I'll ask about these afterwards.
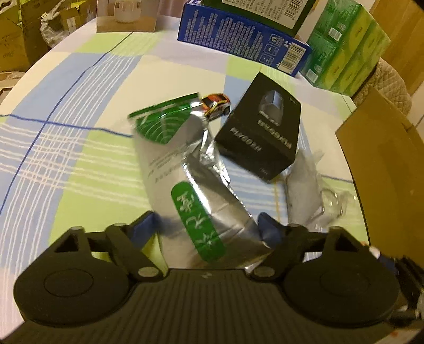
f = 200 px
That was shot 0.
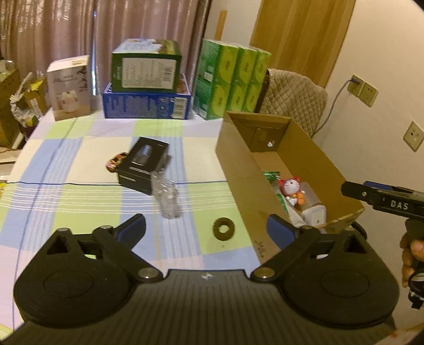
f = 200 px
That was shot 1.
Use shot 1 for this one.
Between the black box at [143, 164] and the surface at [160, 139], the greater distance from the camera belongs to the surface at [160, 139].
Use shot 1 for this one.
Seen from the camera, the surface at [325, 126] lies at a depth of 91.3 centimetres.
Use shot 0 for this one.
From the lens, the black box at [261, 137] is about 18.0 centimetres away.
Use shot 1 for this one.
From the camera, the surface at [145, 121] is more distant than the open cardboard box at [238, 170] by 18.1 centimetres.
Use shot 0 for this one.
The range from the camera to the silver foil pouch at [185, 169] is 13.7 centimetres.
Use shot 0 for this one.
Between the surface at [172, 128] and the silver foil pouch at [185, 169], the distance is 4.4 centimetres.
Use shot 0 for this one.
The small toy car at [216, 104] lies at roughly 23.5 centimetres from the camera.
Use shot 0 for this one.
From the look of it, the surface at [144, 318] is 3.9 centimetres from the camera.
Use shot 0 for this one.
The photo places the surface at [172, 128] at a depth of 16.1 centimetres.
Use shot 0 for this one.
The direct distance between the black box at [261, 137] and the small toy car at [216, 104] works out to 8.4 centimetres.
